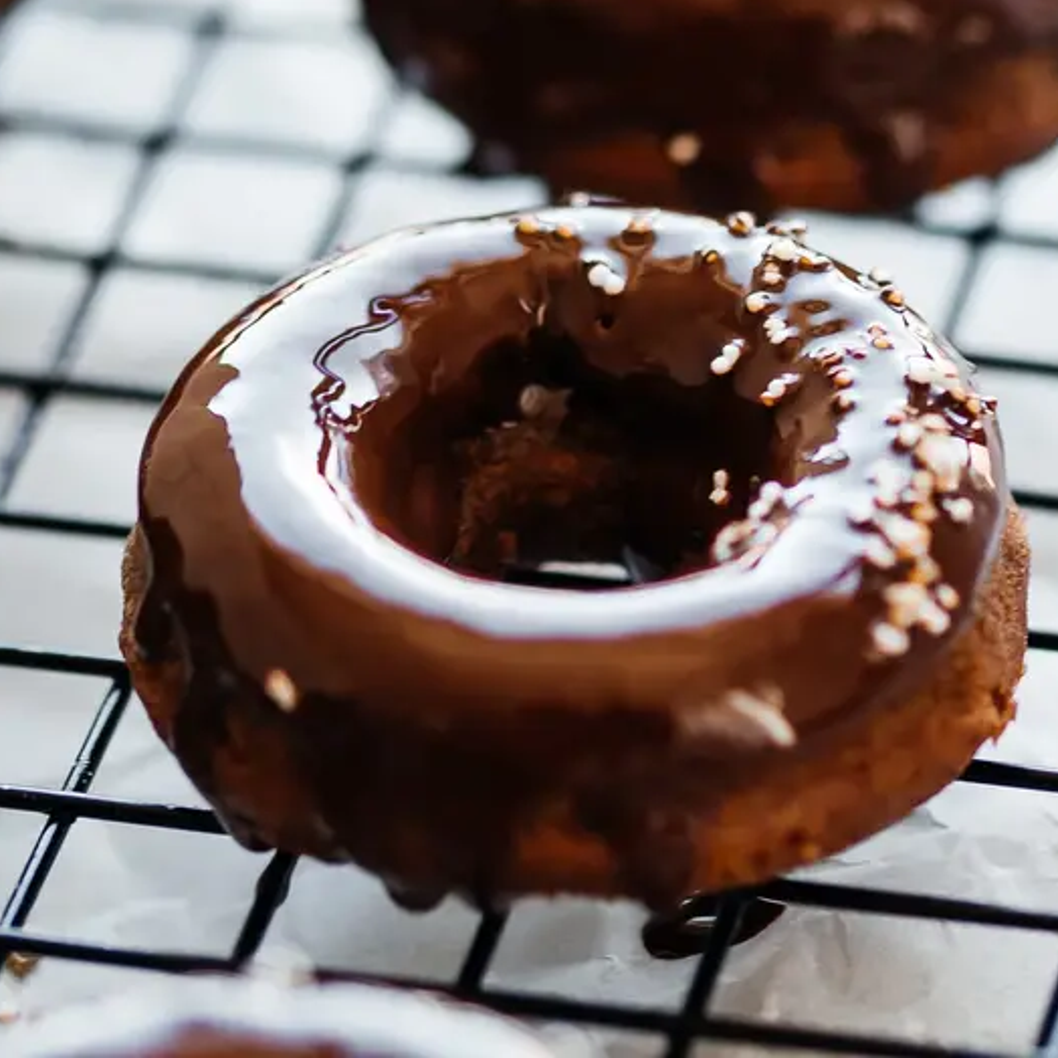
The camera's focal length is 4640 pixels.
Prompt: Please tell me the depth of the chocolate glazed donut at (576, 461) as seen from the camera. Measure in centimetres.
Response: Roughly 44.3 cm.

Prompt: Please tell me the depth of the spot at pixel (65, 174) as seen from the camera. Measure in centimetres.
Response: Roughly 53.5 cm.

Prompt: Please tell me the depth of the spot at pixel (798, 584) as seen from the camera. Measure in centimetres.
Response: Roughly 40.6 cm.

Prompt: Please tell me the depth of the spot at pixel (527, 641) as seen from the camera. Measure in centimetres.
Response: Roughly 39.9 cm.

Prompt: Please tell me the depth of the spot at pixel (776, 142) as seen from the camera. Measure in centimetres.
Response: Roughly 48.1 cm.

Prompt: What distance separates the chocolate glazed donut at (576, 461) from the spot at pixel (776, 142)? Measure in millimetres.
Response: That's roughly 52 mm.

